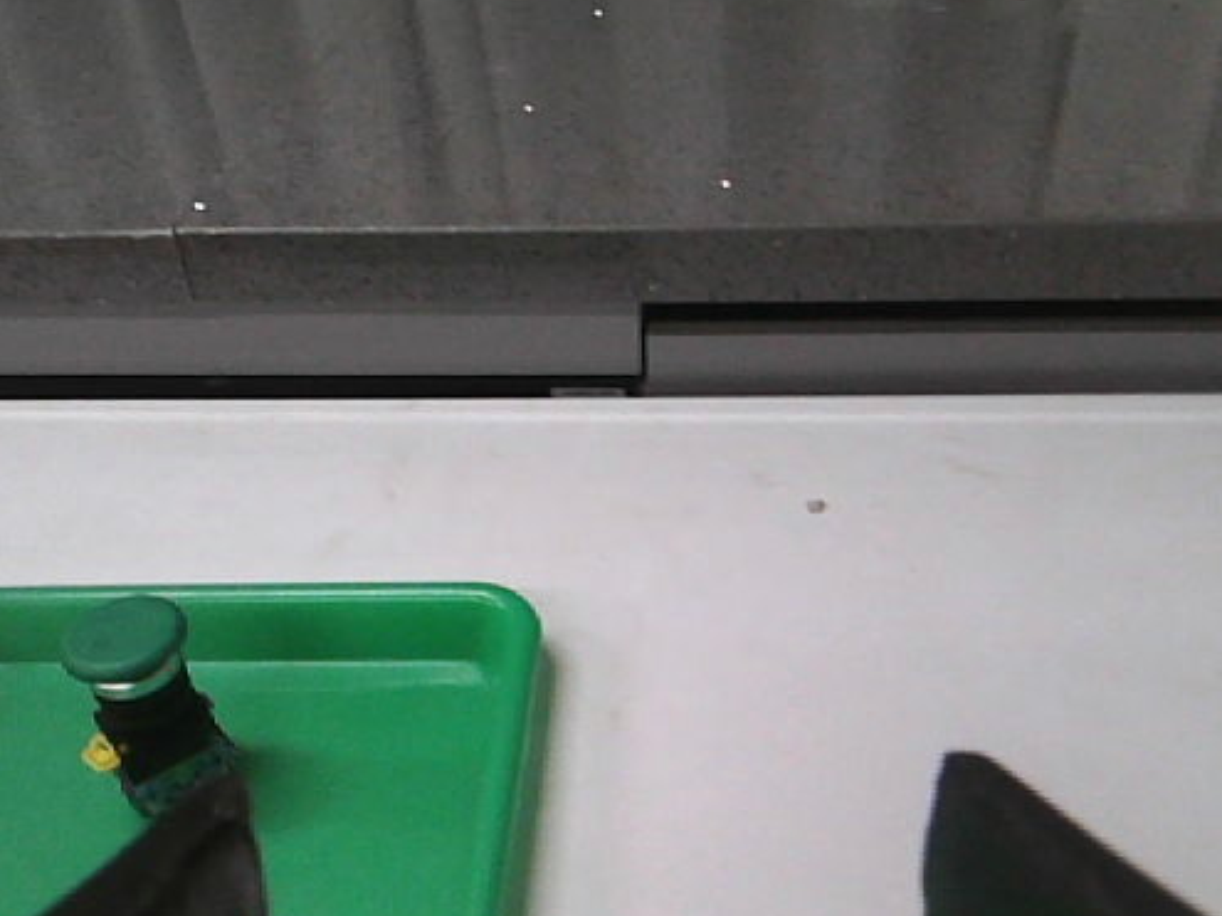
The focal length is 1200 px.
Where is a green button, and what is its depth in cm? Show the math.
Pixel: (114, 645)
Edge pixels: (65, 639), (183, 639)
Span in pixels = 183 - 65 = 118 px
Real span ≈ 3.7 cm
Depth = focal length × real span / span in pixels = 1200 × 3.7 / 118 = 37.6 cm
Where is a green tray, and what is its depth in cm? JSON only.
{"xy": [378, 702], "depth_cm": 46.5}
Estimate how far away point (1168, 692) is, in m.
0.45
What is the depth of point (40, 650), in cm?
49.1
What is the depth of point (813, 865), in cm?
39.5
